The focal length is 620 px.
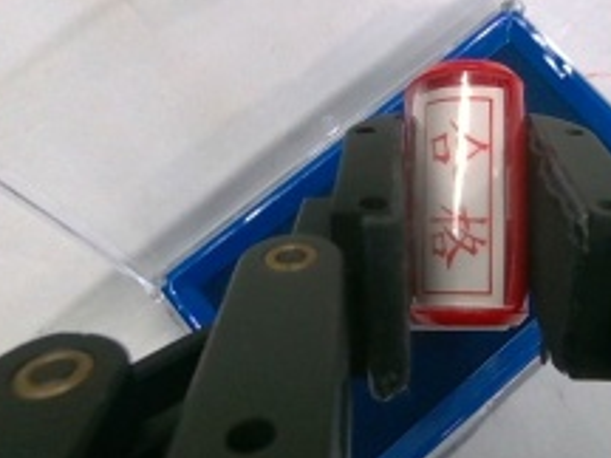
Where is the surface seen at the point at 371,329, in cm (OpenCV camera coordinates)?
(1.0, 1.4, 8.9)

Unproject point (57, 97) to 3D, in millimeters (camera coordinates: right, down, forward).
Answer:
(-78, -43, 216)

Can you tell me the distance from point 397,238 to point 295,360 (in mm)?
27

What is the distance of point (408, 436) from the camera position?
0.159m

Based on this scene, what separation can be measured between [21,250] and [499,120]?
0.160m

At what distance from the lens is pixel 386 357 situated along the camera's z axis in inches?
3.55

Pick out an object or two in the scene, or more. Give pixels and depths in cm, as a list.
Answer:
- small red stamp (465, 190): 10.1 cm

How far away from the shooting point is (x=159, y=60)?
0.697 ft

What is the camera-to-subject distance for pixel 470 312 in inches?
3.96

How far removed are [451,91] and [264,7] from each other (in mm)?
124

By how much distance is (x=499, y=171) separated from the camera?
0.333 feet

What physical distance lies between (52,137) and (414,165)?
0.145m

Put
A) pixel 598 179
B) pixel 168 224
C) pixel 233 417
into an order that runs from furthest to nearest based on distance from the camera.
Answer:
1. pixel 168 224
2. pixel 598 179
3. pixel 233 417

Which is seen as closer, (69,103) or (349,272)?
(349,272)

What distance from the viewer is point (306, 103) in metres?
0.200

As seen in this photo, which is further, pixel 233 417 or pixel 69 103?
pixel 69 103

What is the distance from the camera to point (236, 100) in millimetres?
205

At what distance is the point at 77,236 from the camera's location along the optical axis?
0.204 m
